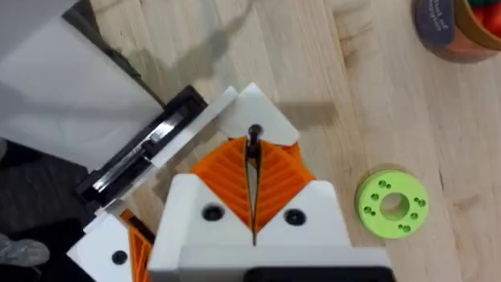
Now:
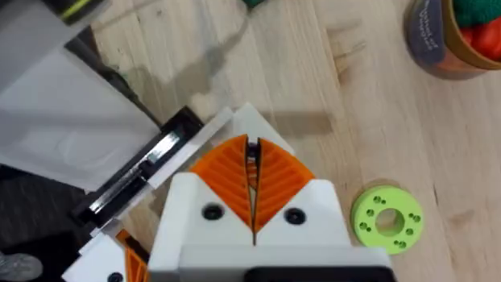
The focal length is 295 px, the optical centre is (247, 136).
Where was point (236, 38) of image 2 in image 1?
[240, 20]
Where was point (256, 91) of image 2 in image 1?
[261, 74]
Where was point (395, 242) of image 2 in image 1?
[399, 226]
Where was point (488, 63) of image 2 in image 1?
[500, 43]
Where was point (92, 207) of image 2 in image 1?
[95, 186]
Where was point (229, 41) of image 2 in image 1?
[233, 23]
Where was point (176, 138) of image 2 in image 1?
[180, 117]
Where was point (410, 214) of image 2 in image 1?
[415, 198]
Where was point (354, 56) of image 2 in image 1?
[360, 39]
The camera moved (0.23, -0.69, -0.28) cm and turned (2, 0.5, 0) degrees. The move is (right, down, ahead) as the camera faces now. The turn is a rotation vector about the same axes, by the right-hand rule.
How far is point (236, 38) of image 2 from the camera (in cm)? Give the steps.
Match in image 1: (240, 20)
Lens distortion: small
Corrected for the turn = (240, 20) rotated by (-2, -0.5, 0) degrees = (238, 32)
Disparity in y = 32 − 38 = -6 px, too small to triangulate
Estimated depth ≈ 37.7 cm
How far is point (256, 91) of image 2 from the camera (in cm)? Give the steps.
Match in image 1: (261, 74)
Lens distortion: small
Corrected for the turn = (261, 74) rotated by (-2, -0.5, 0) degrees = (258, 85)
Disparity in y = 85 − 91 = -6 px, too small to triangulate
Estimated depth ≈ 38.1 cm
